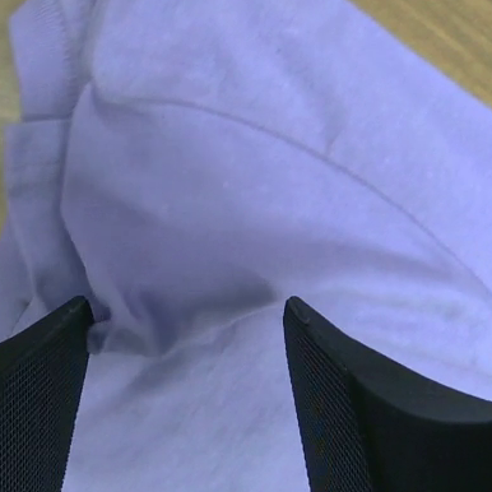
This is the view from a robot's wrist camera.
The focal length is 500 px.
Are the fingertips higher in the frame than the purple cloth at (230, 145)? No.
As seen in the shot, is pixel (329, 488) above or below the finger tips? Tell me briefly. In the shot, pixel (329, 488) is below the finger tips.
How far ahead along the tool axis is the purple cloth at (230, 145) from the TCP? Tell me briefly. 58 mm.
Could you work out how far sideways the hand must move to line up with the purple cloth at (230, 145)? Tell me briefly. 15 mm right, approximately.
